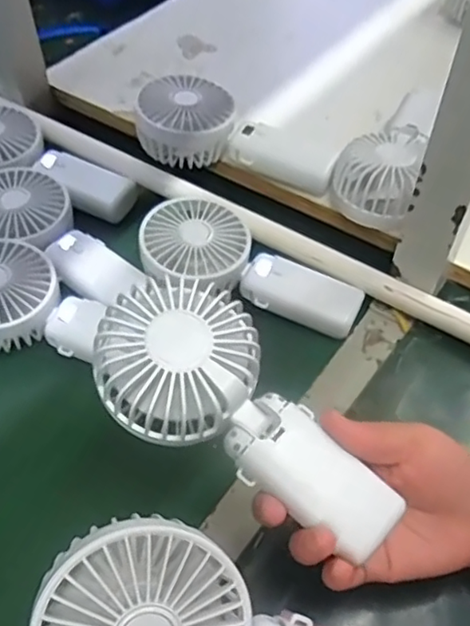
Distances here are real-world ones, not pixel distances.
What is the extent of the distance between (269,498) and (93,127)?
0.481 m

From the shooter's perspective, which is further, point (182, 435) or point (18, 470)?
point (18, 470)

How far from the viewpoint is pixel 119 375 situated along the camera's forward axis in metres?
0.301

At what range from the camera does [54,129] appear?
0.604 metres

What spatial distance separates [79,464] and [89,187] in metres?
0.264

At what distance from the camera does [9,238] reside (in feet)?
1.609

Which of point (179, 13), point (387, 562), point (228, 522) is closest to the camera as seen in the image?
point (387, 562)

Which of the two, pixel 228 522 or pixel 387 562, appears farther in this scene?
pixel 228 522

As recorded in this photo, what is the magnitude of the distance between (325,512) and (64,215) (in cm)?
34.7

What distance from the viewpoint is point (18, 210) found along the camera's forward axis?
0.509m

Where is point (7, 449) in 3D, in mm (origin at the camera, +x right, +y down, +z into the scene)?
(-158, 96, 407)

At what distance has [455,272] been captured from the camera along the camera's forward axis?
1.619ft

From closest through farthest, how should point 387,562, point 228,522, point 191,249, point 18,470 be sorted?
point 387,562, point 228,522, point 18,470, point 191,249

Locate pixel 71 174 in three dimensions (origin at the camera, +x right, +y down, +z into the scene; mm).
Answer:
(-145, -118, 562)

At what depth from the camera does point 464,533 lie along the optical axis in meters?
0.306

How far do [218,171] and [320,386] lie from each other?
0.244 metres

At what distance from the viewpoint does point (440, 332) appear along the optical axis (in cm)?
46.3

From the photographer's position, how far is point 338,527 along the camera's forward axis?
0.282 metres

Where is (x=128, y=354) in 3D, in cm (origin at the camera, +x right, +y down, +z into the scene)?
(-5.3, 2.2, 29.9)

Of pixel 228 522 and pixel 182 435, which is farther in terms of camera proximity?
pixel 228 522

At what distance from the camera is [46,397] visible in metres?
0.426

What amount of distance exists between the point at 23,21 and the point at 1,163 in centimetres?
14.4

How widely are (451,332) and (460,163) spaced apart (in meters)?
0.126
